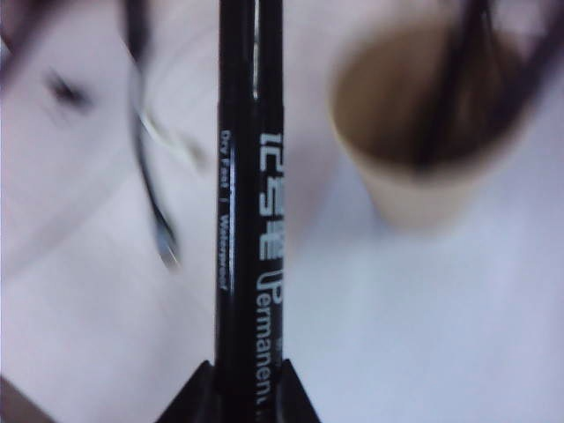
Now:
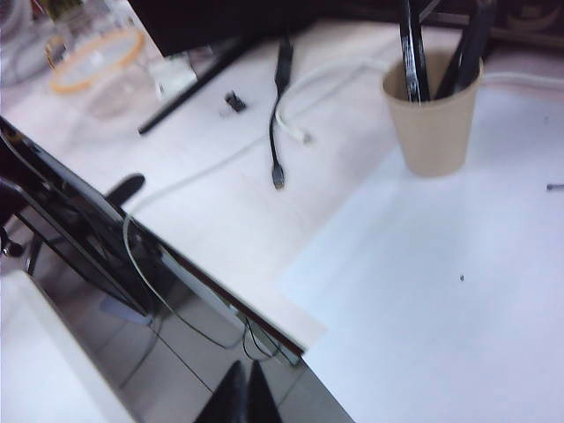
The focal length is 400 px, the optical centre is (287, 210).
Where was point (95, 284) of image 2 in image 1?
out of view
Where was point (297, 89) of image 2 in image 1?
[169, 63]
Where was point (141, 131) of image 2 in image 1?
out of view
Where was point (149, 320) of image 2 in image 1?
hidden
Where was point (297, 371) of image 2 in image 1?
hidden
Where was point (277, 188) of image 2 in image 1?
[167, 265]
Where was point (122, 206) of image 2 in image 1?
out of view
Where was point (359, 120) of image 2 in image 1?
hidden
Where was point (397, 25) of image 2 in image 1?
out of view
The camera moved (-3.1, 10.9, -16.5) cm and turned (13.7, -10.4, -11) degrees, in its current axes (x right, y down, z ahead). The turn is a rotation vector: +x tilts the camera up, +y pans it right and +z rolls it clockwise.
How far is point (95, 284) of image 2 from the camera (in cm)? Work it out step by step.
In image 1: out of view, so can't triangulate
Depth: about 138.7 cm
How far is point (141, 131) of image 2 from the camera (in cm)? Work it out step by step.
In image 1: out of view, so can't triangulate
Depth: about 58.3 cm
